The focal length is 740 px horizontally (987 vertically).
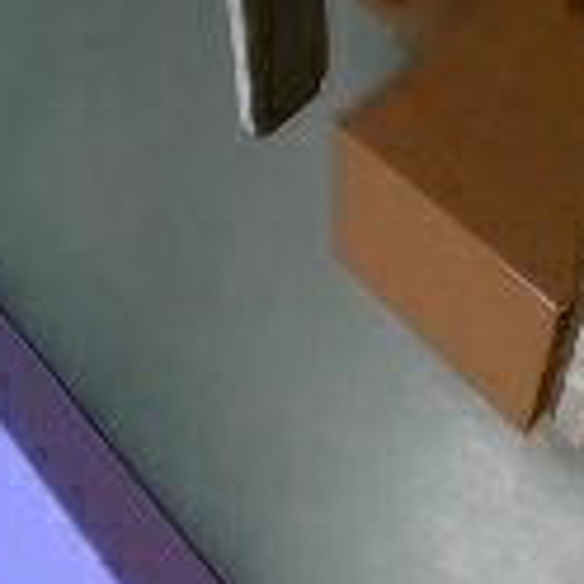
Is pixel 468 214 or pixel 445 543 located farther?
pixel 445 543

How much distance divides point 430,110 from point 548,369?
0.052m

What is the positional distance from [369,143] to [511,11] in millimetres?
57

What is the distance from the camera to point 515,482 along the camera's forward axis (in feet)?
0.729

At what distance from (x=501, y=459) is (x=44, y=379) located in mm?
185

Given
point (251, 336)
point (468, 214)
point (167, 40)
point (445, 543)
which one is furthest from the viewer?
point (167, 40)

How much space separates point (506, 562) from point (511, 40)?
0.382ft

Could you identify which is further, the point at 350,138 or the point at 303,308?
the point at 303,308

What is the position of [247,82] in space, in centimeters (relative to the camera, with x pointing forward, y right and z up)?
(17.0, -0.9, 3.5)

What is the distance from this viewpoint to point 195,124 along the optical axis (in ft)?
1.012

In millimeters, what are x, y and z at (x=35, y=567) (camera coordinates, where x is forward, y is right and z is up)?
(238, -81, -66)

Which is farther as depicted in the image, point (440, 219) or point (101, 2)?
point (101, 2)

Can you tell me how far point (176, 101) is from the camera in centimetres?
31.5

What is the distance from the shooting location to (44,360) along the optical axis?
32.7cm

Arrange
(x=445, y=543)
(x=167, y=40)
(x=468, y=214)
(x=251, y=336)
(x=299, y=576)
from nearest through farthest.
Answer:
(x=468, y=214), (x=445, y=543), (x=299, y=576), (x=251, y=336), (x=167, y=40)

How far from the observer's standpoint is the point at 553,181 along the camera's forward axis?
153mm

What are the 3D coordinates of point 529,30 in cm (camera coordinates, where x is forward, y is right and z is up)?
(18.4, 6.0, 4.9)

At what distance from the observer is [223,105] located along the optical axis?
11.92 inches

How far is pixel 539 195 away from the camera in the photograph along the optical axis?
151mm

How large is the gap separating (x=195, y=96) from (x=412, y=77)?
0.505 ft

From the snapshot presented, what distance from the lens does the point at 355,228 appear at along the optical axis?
17.3cm

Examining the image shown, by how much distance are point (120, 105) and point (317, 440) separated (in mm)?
147

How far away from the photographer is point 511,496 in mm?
222
